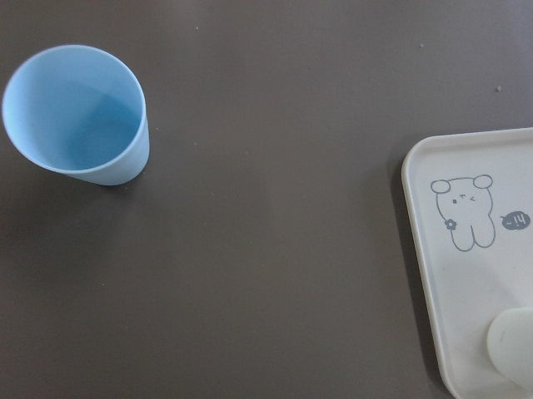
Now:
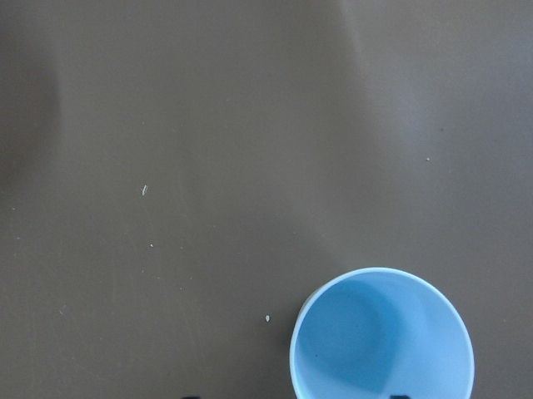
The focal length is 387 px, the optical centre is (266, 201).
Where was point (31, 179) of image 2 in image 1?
out of view
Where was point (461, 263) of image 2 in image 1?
[214, 108]
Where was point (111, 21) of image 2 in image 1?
out of view
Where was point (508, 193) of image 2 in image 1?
[258, 59]
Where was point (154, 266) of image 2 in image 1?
out of view
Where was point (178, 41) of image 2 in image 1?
out of view
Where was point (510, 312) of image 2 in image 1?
[249, 146]
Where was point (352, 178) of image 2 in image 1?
[132, 37]
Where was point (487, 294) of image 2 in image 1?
[232, 131]
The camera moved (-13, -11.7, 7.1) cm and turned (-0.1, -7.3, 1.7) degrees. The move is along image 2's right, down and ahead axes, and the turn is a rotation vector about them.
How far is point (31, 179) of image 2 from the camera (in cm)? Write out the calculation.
In image 1: out of view, so can't triangulate
Estimated depth ≈ 25.4 cm
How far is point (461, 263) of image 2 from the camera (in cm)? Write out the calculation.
In image 1: (214, 108)
Lens distortion: small
With the camera's turn undone = (214, 108) rotated by (0.1, 7.3, -1.7) degrees = (261, 109)
Shift in x = 261 - 461 = -200 px
Pixels from centre = 261 - 266 = -5 px
Depth = (focal length * move right - pixels from centre * move ahead) / shift = (387 * (-13) - (-5) * 7.1) / (-200) = (-5031 - (-35.5)) / (-200) = -4995.5 / (-200) = 25.0 cm
